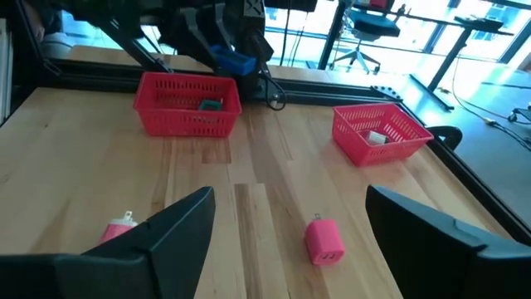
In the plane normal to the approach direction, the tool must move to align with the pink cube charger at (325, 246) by 5 cm to the right and 15 cm down.
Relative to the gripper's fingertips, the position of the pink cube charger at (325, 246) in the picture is lower.
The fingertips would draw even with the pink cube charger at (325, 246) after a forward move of 14 cm.
